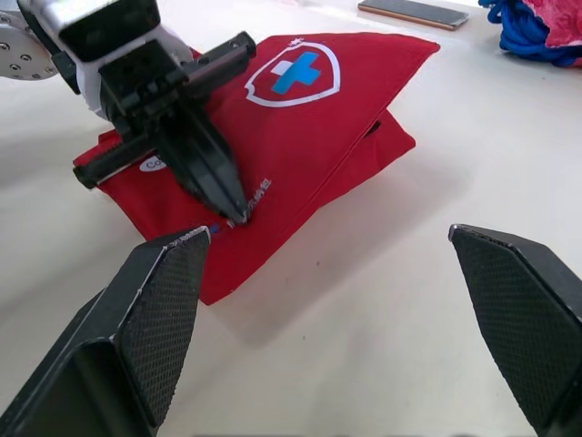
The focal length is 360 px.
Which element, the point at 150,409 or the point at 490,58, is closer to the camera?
the point at 150,409

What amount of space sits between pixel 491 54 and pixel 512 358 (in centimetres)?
47.4

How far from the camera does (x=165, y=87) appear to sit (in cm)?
18.3

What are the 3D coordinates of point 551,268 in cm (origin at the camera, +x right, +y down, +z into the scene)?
(5.1, 0.9, 6.9)

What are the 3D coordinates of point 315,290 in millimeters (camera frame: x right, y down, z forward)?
(12, 39, 194)

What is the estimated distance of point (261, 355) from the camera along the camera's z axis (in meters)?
0.169

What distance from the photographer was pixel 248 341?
0.174 m

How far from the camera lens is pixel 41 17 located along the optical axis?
0.502ft

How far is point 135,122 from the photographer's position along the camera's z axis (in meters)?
0.193

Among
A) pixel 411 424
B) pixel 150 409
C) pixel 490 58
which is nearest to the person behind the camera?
pixel 150 409

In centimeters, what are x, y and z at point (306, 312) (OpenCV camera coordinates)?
(0.7, 4.8, 18.5)

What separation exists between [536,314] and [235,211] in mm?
135

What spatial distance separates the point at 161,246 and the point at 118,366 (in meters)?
0.027

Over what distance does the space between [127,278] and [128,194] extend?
155 millimetres

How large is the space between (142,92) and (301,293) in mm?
135

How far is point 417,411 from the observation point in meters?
0.149

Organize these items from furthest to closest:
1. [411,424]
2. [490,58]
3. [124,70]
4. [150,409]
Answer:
[490,58]
[124,70]
[411,424]
[150,409]

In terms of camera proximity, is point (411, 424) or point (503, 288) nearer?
point (503, 288)

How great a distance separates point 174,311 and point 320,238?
152 mm

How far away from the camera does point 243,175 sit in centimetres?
19.4

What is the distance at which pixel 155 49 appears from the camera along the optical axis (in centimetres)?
18.4

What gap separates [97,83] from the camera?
0.191 m

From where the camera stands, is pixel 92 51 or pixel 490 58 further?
pixel 490 58
